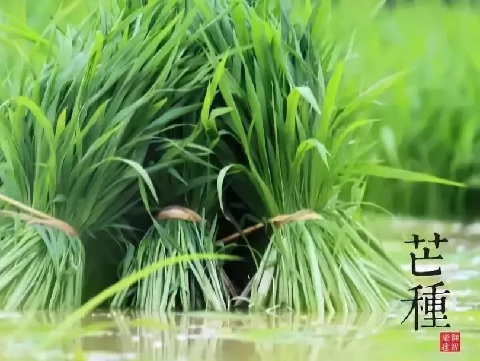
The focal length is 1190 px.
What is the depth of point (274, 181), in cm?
130.1
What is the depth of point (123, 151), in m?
1.279
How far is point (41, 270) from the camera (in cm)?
127.2
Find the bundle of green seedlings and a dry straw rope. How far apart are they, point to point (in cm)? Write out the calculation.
Bundle of green seedlings: at (176, 243), depth ~ 128.1 cm
Dry straw rope: at (277, 223), depth ~ 130.3 cm
Gap across the image ~ 11.2 cm
Depth gap = 130.3 - 128.1 = 2.2 cm
Straight-line distance = sqrt(gap across the image**2 + depth gap**2) = sqrt(11.2**2 + 2.2**2) = 11.4 cm
